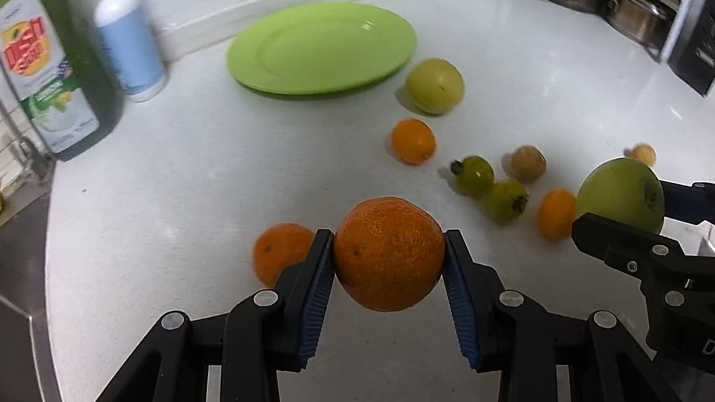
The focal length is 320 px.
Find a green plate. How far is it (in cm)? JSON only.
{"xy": [308, 49], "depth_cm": 36.0}
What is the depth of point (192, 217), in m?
0.207
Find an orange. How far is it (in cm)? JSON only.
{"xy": [386, 244], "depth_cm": 9.9}
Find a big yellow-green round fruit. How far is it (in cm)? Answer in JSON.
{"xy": [433, 84], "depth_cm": 26.1}
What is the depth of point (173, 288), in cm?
16.8
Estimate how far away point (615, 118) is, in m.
0.307
